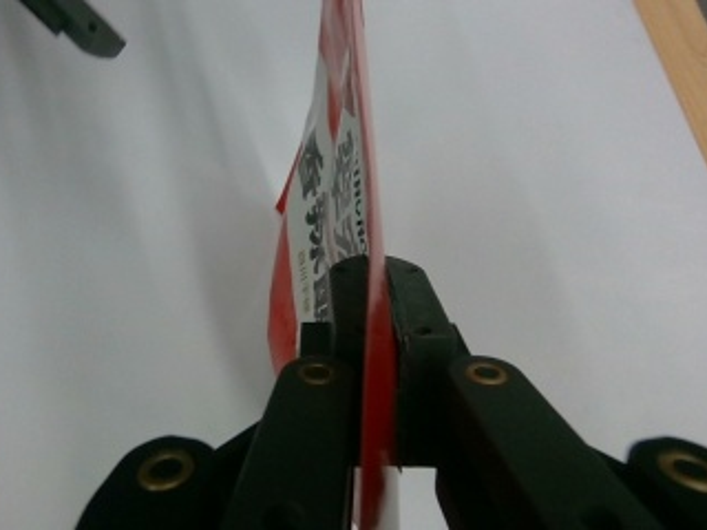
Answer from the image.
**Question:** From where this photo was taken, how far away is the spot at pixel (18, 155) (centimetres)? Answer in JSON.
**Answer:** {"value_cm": 26.9}

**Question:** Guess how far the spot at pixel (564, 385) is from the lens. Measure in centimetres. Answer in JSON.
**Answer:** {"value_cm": 30.4}

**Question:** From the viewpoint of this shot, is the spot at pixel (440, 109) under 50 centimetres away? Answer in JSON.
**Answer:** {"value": true}

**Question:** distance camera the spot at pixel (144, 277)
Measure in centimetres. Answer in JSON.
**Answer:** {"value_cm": 26.8}

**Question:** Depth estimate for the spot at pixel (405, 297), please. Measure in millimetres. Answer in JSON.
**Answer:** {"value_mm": 91}

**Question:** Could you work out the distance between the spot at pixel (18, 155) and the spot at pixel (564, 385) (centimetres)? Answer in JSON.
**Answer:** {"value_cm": 35.6}

